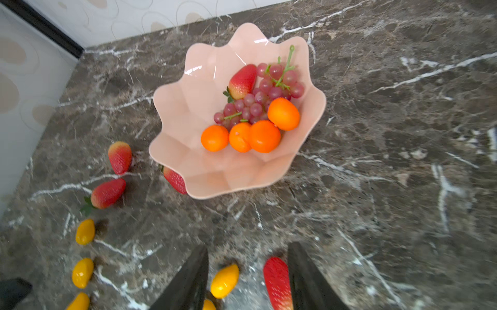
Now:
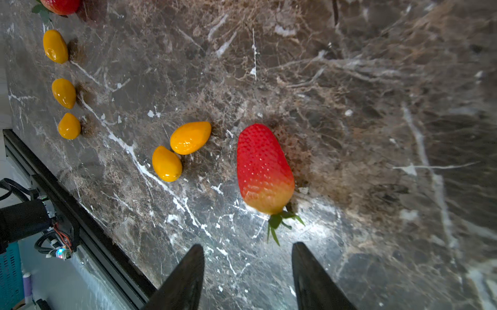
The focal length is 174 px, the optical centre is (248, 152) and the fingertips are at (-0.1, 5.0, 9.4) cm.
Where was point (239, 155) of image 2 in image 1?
[268, 283]
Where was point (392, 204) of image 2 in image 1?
[361, 286]
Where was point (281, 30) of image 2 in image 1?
[270, 202]
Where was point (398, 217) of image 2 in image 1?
[367, 293]
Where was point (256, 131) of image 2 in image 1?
[274, 263]
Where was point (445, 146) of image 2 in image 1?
[363, 244]
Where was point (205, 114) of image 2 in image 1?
[231, 259]
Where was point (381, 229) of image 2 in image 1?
[364, 307]
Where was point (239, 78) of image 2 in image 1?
[251, 230]
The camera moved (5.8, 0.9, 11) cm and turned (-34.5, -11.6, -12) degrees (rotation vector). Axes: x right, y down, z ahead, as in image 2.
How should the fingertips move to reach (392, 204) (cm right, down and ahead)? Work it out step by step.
Same point in image 1: (361, 286)
Lens distortion: small, but non-square pixels can throw off triangulation
Depth by eye ≈ 10.8 cm
Right of the camera ≈ 9.0 cm
Down from the camera ≈ 3.0 cm
Offset = (right, down, depth) - fingertips = (9.0, 3.0, 10.8) - (-0.1, 5.0, 9.4) = (9.1, -2.0, 1.4) cm
Would closing now pinch that exact spot? no
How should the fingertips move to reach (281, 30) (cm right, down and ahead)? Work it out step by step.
Same point in image 1: (270, 202)
Lens distortion: small, but non-square pixels can throw off triangulation
Depth by eye ≈ 12.2 cm
Right of the camera ≈ 2.3 cm
Down from the camera ≈ -8.1 cm
Offset = (right, down, depth) - fingertips = (2.3, -8.1, 12.2) - (-0.1, 5.0, 9.4) = (2.4, -13.1, 2.8) cm
Would closing now pinch that exact spot? no
